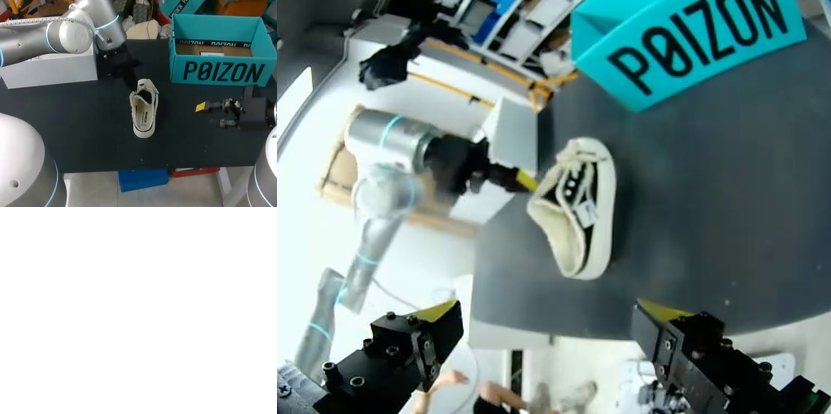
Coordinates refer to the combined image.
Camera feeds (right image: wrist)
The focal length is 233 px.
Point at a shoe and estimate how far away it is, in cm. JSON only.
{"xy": [578, 208], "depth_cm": 33.5}
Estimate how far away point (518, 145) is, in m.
0.627
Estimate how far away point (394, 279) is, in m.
1.291
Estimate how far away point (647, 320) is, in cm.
8.9
